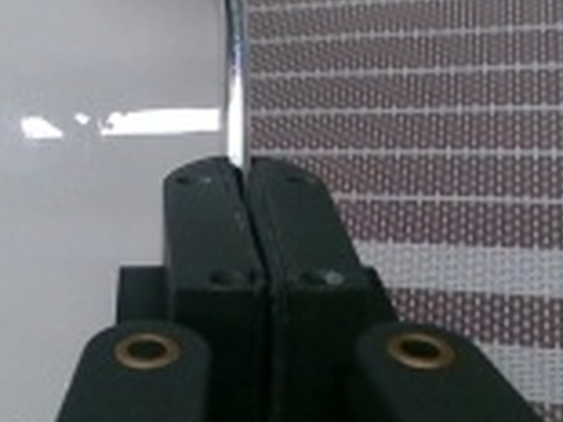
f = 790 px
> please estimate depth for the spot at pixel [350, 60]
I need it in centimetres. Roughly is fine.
22 cm.
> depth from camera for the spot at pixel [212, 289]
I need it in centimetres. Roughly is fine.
8 cm.
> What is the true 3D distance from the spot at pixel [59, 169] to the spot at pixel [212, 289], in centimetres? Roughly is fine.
9 cm.
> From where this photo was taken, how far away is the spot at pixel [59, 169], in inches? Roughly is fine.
6 in.
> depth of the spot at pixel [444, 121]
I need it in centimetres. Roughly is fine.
21 cm.
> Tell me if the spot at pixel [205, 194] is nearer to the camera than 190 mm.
Yep.
